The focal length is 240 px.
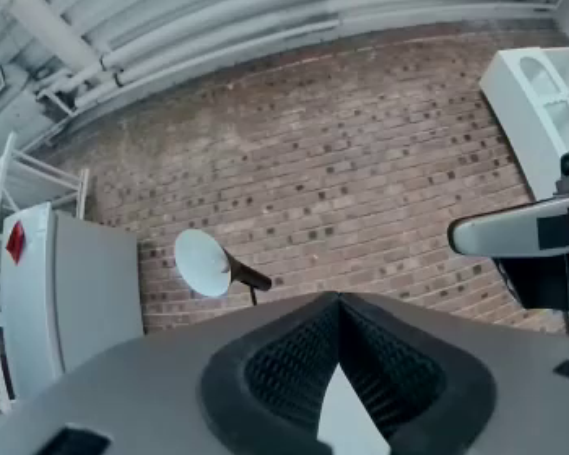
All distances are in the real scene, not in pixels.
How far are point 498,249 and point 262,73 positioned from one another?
161.4 centimetres

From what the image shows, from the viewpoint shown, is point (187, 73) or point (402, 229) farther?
point (187, 73)

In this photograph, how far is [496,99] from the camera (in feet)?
2.816

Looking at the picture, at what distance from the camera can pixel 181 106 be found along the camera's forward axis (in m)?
1.485

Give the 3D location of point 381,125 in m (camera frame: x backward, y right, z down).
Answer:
(-1.132, 0.497, -0.524)

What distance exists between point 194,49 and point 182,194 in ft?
2.827

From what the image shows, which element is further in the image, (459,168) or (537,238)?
(459,168)

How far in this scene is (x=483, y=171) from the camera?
0.963m

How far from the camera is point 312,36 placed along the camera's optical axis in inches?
50.53

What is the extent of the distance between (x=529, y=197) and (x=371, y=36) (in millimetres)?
1393

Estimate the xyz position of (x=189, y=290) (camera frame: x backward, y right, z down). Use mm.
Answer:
(-1278, -487, 327)

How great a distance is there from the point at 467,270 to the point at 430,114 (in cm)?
83.6

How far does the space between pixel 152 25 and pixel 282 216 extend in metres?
1.650

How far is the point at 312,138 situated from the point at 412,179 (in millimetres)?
553

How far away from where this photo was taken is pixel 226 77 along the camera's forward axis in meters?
1.434

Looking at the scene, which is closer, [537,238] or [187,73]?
[537,238]

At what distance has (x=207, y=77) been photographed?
4.847ft

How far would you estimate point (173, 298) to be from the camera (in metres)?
1.296

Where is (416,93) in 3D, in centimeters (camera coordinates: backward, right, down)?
(-109.9, 72.9, -73.8)

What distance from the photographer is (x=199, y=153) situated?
4.528ft

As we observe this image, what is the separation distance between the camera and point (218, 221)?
4.218 ft

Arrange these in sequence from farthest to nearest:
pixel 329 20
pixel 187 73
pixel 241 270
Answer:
pixel 187 73 > pixel 329 20 > pixel 241 270

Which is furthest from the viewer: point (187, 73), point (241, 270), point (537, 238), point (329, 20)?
point (187, 73)
